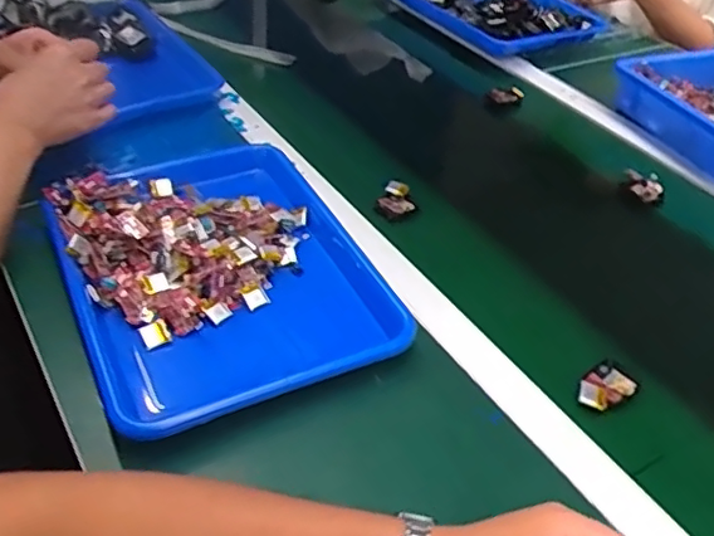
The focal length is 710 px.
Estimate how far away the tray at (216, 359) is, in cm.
66.2
